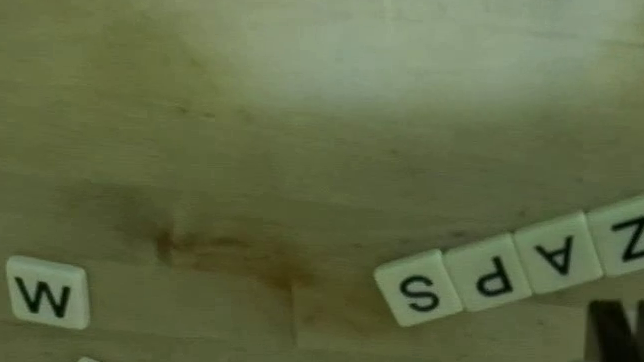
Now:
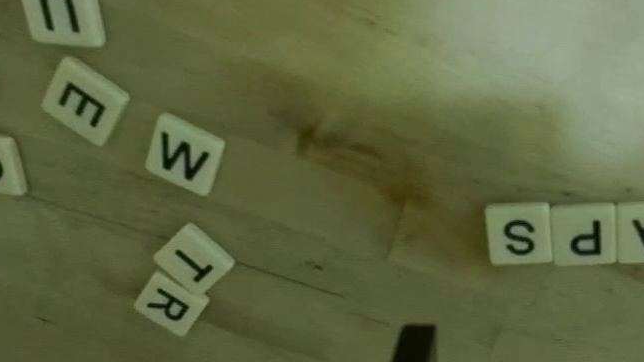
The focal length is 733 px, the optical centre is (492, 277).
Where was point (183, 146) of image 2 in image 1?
[41, 286]
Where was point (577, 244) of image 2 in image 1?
[484, 286]
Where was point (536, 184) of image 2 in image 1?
[420, 233]
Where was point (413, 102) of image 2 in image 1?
[258, 181]
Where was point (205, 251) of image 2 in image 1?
out of view
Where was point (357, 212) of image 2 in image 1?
[245, 306]
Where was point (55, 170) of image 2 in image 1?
out of view
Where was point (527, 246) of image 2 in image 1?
[431, 300]
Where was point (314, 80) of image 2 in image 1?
[148, 184]
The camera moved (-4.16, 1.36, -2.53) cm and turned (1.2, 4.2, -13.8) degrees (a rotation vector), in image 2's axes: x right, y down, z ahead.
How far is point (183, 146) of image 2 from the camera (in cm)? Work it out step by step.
Same point in image 1: (41, 286)
Lens distortion: small
With the camera's turn undone = (41, 286) rotated by (-1.2, -4.2, 13.8) degrees = (-26, 182)
Parallax in x = -26 - 183 = -209 px
Pixels from centre = -26 - 492 = -518 px
Depth = (focal length * move right - pixels from centre * move ahead) / parallax = (733 * (-4.16) - (-518) * (-2.53)) / (-209) = (-3049.28 - 1310.54) / (-209) = -4359.82 / (-209) = 20.9 cm
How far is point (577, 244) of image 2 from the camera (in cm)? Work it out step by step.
Same point in image 1: (484, 286)
Lens distortion: small
With the camera's turn undone = (484, 286) rotated by (-1.2, -4.2, 13.8) degrees = (427, 293)
Parallax in x = 427 - 577 = -150 px
Pixels from centre = 427 - 492 = -65 px
Depth = (focal length * move right - pixels from centre * move ahead) / parallax = (733 * (-4.16) - (-65) * (-2.53)) / (-150) = (-3049.28 - 164.45) / (-150) = -3213.73 / (-150) = 21.4 cm
